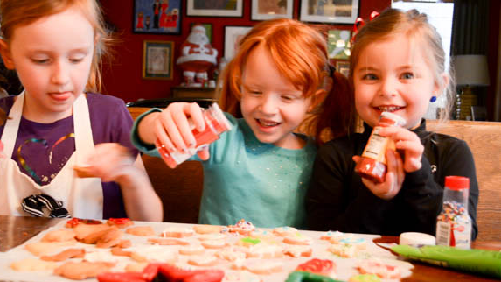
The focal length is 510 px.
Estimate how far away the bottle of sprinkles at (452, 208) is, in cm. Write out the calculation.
Opposite edges: (457, 175), (454, 247)
Physical span ≈ 12.4 cm
Span in the image = √((457 − 454)² + (247 − 175)²) = 72 px
Distance = focal length × physical span / span in the image = 510 × 12.4 / 72 = 87.8 cm
